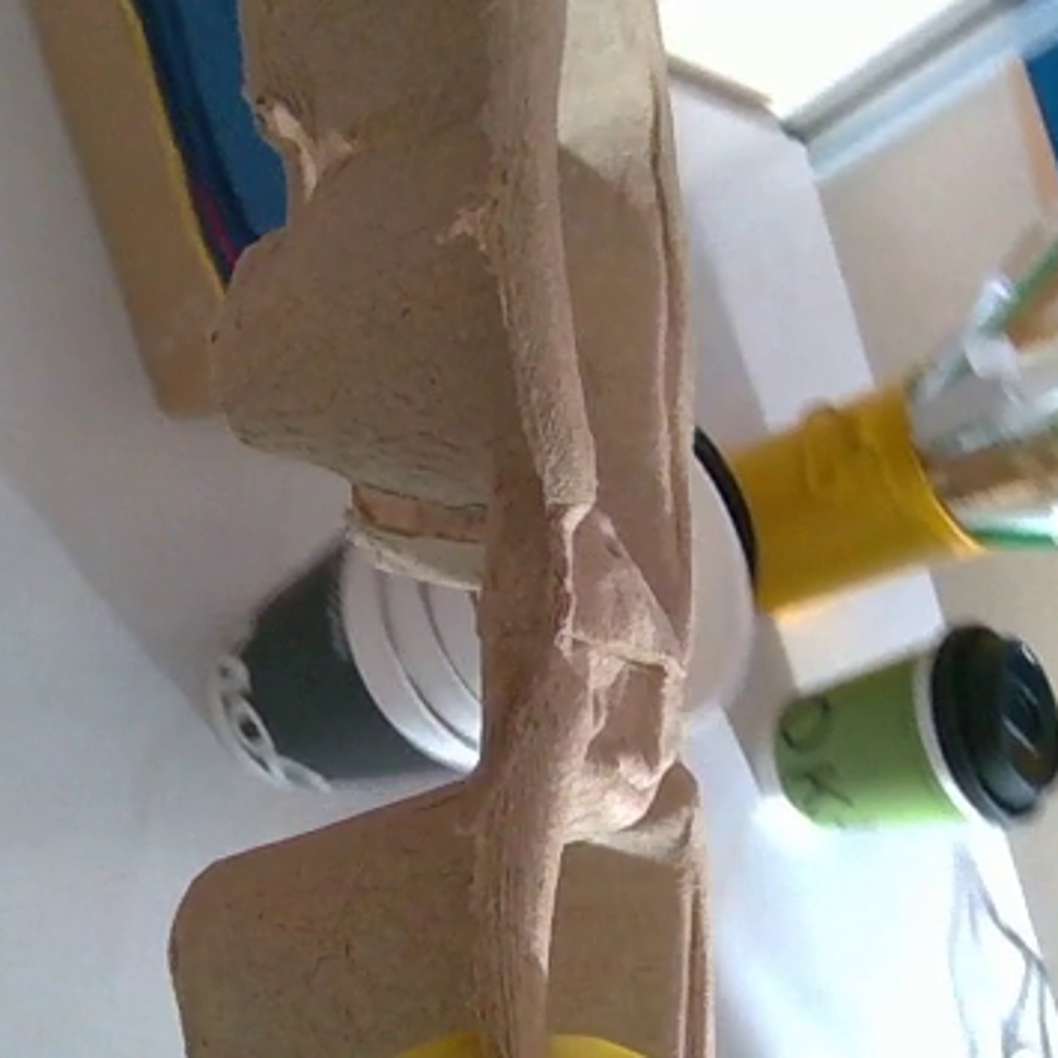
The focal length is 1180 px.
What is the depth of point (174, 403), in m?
0.39
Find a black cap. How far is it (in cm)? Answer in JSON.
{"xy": [993, 701], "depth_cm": 48.7}
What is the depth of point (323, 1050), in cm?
10.4
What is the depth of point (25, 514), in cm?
35.0
